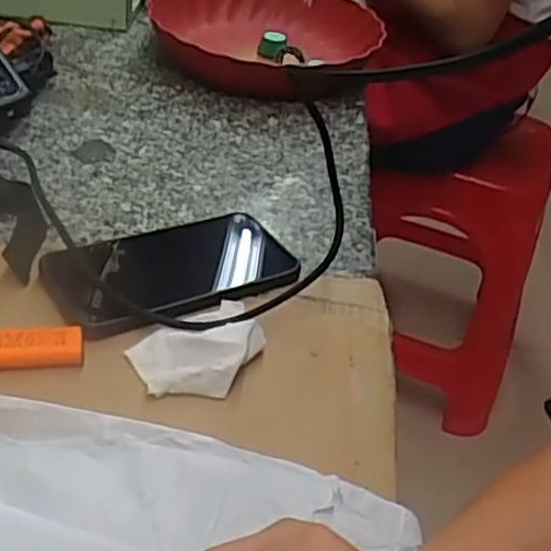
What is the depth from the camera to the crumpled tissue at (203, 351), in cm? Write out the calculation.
Edge pixels: (143, 384), (264, 332)
Actual size across the line of sight ≈ 7.6 cm
Size in the image = sqrt((264 - 143)^2 + (384 - 332)^2) = 132 px
Focal length ≈ 730 px
Distance = focal length * actual size / size in the image = 730 * 7.6 / 132 = 42.0 cm
